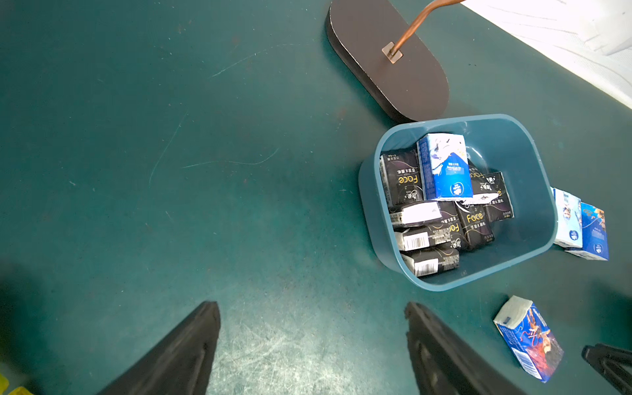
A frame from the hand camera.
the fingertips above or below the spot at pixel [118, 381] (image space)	Above
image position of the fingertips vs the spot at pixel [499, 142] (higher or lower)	Lower
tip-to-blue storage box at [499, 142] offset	Right: 0.252 m, up: 0.010 m, forward: 0.234 m
